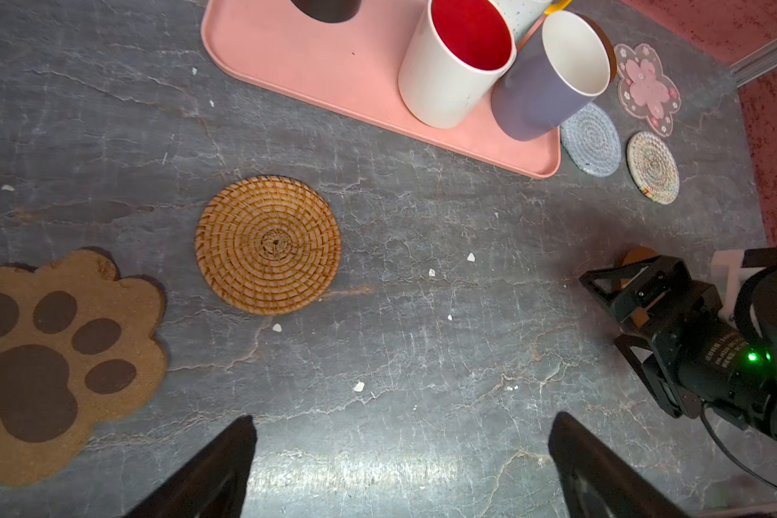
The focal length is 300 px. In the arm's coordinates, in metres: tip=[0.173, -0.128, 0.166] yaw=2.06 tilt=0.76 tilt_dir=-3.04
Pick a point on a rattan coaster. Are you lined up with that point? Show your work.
Rattan coaster: pixel (267, 245)
Spot straight below the gripper: (331, 372)
Error right in the image ≈ -0.057 m
Error up in the image ≈ 0.094 m
Image right, in the arm's axes = (cos(yaw), sin(yaw)) = (cos(2.06), sin(2.06)) = (-0.470, 0.883)
Image up, in the arm's axes = (-sin(yaw), cos(yaw)) = (-0.883, -0.470)
Move = error right × image right + error up × image up = -0.057 × (-0.470, 0.883) + 0.094 × (-0.883, -0.470) = (-0.056, -0.095) m
Target = tip + move = (0.173, -0.128) + (-0.056, -0.095) = (0.117, -0.223) m
Distance to move = √((-0.056)² + (-0.095)²) = 0.110 m
Lined up (within 0.02 m)? 0.110 ≥ 0.02, so no
